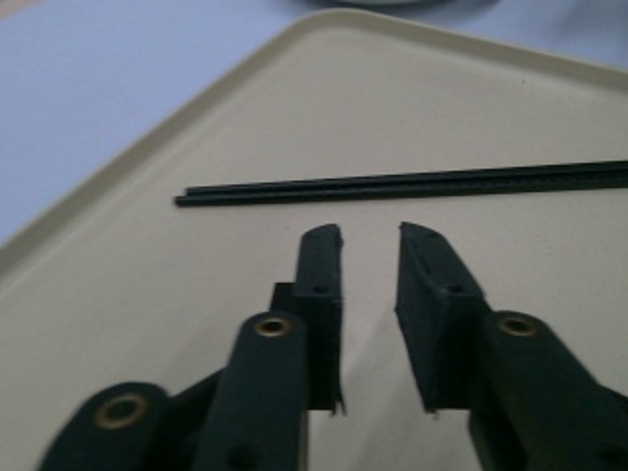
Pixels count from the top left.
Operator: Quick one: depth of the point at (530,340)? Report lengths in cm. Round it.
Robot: 7 centimeters
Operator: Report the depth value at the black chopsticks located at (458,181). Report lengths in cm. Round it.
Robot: 18 centimeters
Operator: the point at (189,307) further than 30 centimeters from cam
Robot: no
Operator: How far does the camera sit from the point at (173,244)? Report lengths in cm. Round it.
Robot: 18 centimeters
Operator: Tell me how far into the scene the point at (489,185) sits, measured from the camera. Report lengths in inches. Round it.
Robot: 7 inches
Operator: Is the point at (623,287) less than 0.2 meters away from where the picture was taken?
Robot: yes
